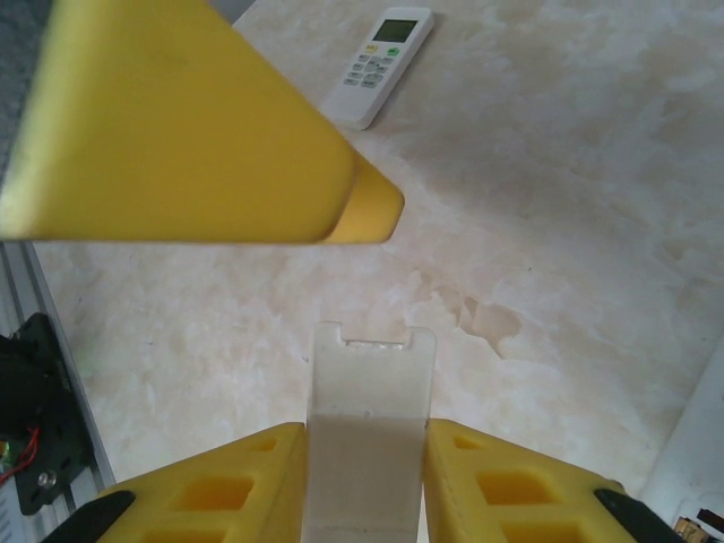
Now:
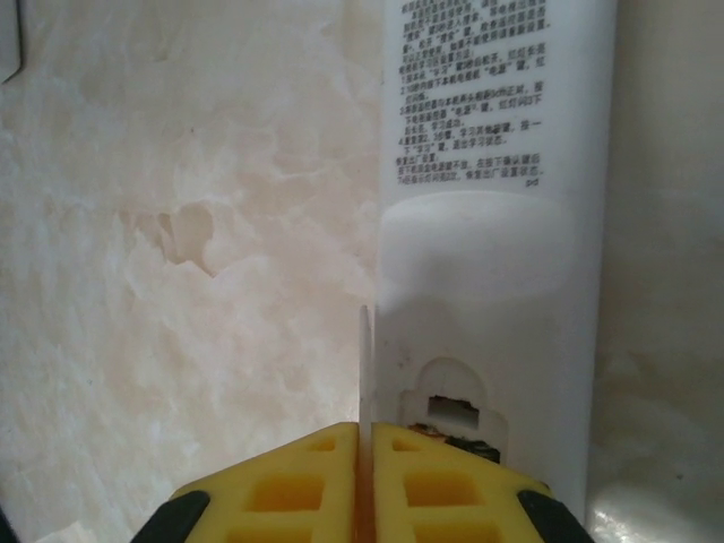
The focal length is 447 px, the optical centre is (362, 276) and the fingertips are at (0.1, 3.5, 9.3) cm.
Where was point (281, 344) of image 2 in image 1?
[547, 426]
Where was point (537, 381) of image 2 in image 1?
out of view
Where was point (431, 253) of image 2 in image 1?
out of view
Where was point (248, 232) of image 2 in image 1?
[550, 350]
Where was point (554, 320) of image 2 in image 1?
out of view
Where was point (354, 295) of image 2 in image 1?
[626, 428]
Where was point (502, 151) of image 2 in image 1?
out of view
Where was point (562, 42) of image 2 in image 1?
out of view
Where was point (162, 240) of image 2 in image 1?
[460, 312]
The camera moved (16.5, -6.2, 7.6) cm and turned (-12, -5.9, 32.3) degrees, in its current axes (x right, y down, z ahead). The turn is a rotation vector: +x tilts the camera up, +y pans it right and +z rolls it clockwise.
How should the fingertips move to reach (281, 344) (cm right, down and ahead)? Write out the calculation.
In image 1: (547, 426)
Lens distortion: small
With the camera's turn undone = (547, 426) rotated by (12, 5.9, -32.3) degrees = (625, 201)
Parallax in x = 625 - 281 = 344 px
Pixels from centre = 625 - 362 = 263 px
Depth = (focal length * move right - pixels from centre * move ahead) / parallax = (447 * 16.5 - 263 * 7.6) / 344 = (7375.5 - 1998.8) / 344 = 5376.7 / 344 = 15.6 cm
Right of the camera = (x - centre x) * depth / focal length = (281 - 362) * 15.6 / 447 = -2.8 cm
Down from the camera = (y - centre y) * depth / focal length = (344 - 276) * 15.6 / 447 = 2.4 cm
Offset = (right, down, depth) - fingertips = (-2.8, 2.4, 15.6) - (0.1, 3.5, 9.3) = (-2.9, -1.1, 6.3) cm
If I closed now, would that point be between the fingertips? no
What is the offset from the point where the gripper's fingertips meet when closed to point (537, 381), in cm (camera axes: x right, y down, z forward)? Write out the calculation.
In image 1: out of view, so can't triangulate
Depth ~ 8.4 cm
Right of the camera = (x - centre x) * depth / focal length = (537 - 362) * 8.4 / 447 = 3.3 cm
Down from the camera = (y - centre y) * depth / focal length = (381 - 276) * 8.4 / 447 = 2.0 cm
Offset = (right, down, depth) - fingertips = (3.3, 2.0, 8.4) - (0.1, 3.5, 9.3) = (3.2, -1.5, -0.9) cm
If I closed now, would that point be between the fingertips? maybe
